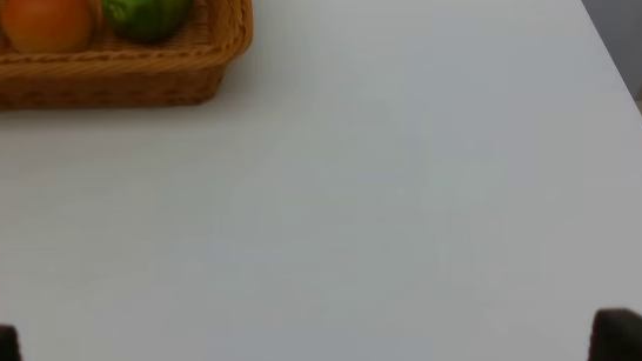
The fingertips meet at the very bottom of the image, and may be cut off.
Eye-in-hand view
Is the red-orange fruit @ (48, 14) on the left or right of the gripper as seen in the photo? left
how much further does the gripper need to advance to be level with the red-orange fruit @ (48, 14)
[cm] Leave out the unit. 41.3
